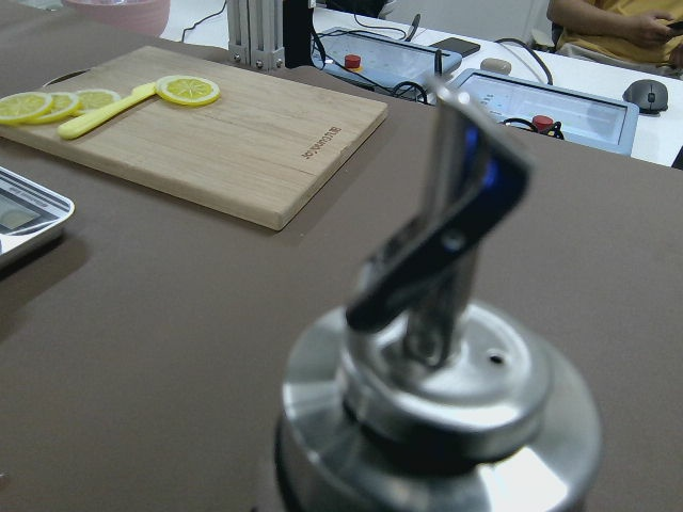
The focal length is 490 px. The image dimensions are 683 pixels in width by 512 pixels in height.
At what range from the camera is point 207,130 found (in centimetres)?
46.2

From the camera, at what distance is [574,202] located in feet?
1.442

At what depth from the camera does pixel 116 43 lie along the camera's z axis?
2.211 feet

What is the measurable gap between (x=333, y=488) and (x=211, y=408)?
0.466 ft

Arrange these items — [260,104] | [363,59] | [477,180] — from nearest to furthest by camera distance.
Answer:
[477,180] < [260,104] < [363,59]

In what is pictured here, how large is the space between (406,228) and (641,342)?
10.01 inches

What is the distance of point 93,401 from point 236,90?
0.381 metres

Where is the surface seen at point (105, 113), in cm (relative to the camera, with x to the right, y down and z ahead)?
(-22.2, -13.1, 46.0)

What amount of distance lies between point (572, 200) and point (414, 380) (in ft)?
1.195

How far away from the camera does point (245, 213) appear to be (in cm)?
38.3

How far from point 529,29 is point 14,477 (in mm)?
2427

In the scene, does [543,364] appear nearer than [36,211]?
Yes

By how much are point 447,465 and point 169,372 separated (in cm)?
18.9

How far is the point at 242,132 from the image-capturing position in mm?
465

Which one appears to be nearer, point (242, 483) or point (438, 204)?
point (438, 204)

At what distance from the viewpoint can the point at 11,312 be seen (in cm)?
30.1

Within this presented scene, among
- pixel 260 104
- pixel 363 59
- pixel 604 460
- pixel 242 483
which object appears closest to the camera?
pixel 242 483

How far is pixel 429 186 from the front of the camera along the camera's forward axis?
0.436 feet

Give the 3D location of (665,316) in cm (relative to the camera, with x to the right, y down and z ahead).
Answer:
(22.0, 4.2, 33.6)

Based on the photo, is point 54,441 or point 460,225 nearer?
point 460,225

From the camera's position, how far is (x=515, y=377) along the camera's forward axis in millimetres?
143

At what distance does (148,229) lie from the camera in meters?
0.370

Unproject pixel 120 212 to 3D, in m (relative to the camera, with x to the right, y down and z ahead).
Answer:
(-0.173, -0.032, 0.384)
